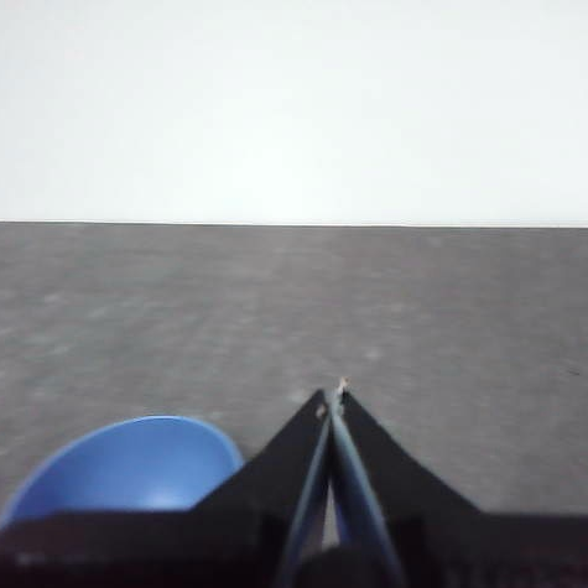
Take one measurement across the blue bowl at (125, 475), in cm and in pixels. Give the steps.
Physical size: about 13.8 cm
Edge pixels: (31, 474), (242, 457)
Size in the image = sqrt((242 - 31)^2 + (474 - 457)^2) = 212 px
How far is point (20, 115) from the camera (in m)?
0.780
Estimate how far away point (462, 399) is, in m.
0.495
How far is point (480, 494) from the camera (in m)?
0.416
